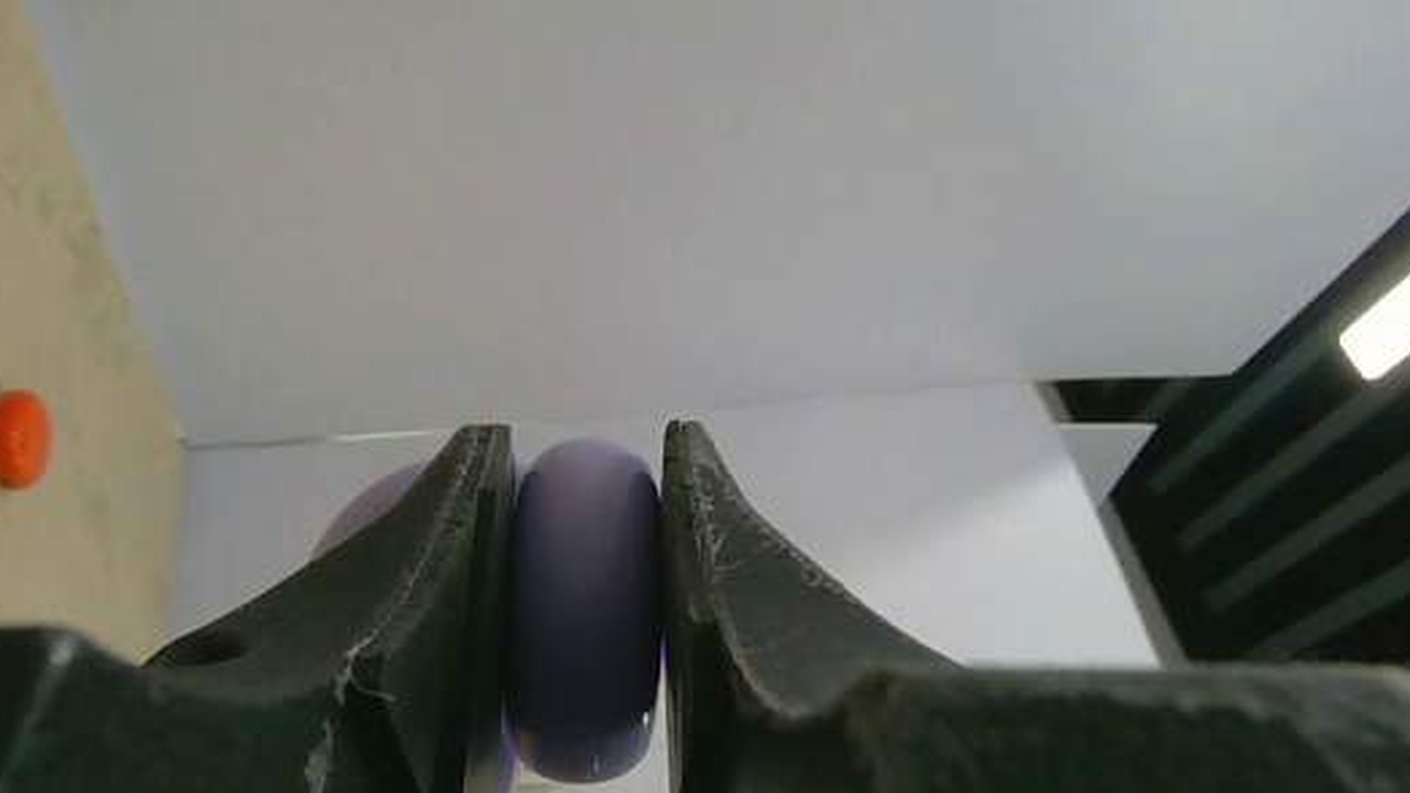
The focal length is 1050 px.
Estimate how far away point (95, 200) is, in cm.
72.1
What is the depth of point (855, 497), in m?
1.088
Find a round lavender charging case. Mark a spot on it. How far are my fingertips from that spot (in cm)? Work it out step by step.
Where the fingertips would meet: at (583, 445), depth ~ 14.8 cm
Round lavender charging case: at (580, 613), depth ~ 11.9 cm
Ahead = object depth - fingertip depth = 11.9 - 14.8 = -2.9 cm
Right of the fingertips ~ 0.1 cm
Down from the fingertips ~ 1.4 cm
Straight-line distance = sqrt(ahead**2 + right**2 + down**2) = sqrt((-2.9)**2 + 0.1**2 + 1.4**2) = 3.2 cm
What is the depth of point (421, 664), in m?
0.068
